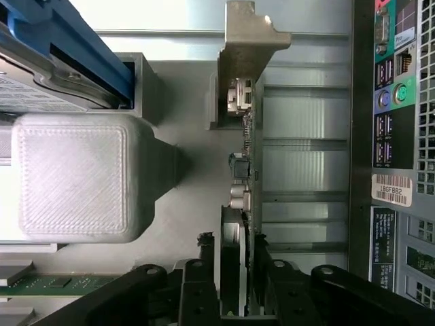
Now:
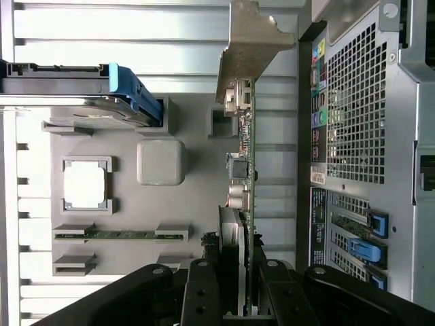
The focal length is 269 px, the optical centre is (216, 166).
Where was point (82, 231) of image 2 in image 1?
[5, 282]
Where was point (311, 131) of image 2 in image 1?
[373, 119]
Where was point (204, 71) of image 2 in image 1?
[203, 27]
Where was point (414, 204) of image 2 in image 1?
out of view
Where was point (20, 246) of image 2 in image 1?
out of view
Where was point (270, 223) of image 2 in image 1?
[305, 260]
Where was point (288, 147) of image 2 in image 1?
[334, 145]
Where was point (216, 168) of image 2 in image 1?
[223, 176]
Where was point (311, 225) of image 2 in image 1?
[372, 265]
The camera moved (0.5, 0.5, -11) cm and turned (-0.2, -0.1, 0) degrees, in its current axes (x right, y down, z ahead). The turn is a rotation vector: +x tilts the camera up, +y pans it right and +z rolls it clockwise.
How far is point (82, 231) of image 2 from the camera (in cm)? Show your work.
In image 1: (5, 282)
Lens distortion: small
Corrected for the turn = (5, 282) rotated by (0.2, 0.1, 0) degrees = (6, 281)
Shift in x = 6 - 82 = -76 px
Pixels from centre = 6 - 216 = -210 px
Depth = (focal length * move right - pixels from centre * move ahead) / shift = (269 * 0.5 - (-210) * (-11)) / (-76) = (134.5 - 2310) / (-76) = -2175.5 / (-76) = 28.6 cm
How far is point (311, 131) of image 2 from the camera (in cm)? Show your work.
In image 1: (373, 119)
Lens distortion: small
Corrected for the turn = (373, 119) rotated by (0.2, 0.1, 0) degrees = (374, 118)
Shift in x = 374 - 311 = 63 px
Pixels from centre = 374 - 216 = 158 px
Depth = (focal length * move right - pixels from centre * move ahead) / shift = (269 * 0.5 - 158 * (-11)) / 63 = (134.5 - (-1738)) / 63 = 1872.5 / 63 = 29.7 cm
